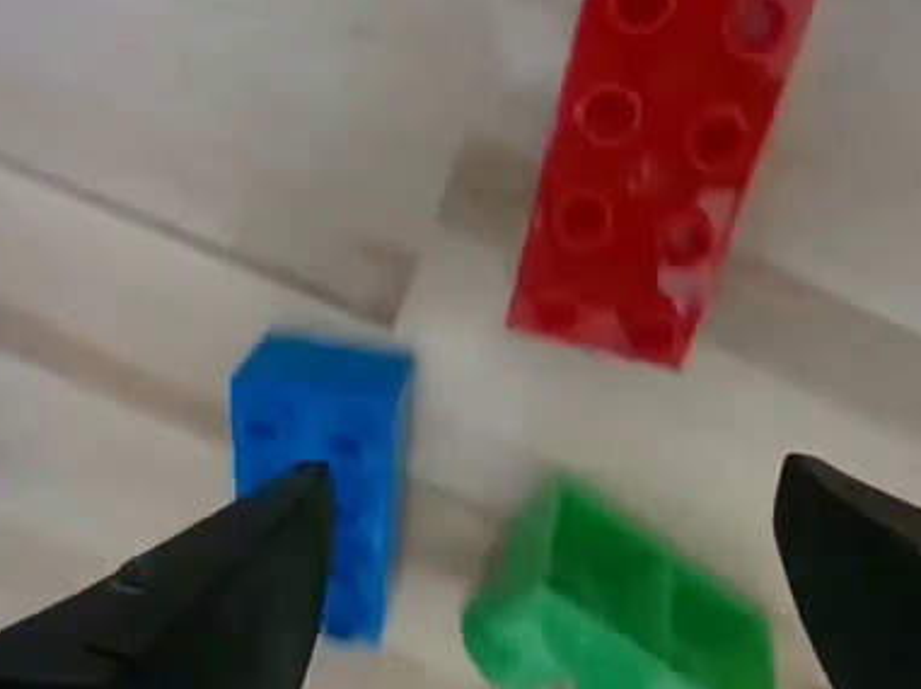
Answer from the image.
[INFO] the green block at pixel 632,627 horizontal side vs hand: right
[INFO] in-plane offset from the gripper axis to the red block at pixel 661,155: 13 mm right and 44 mm up
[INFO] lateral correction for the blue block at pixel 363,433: left
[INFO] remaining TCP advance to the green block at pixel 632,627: 30 mm
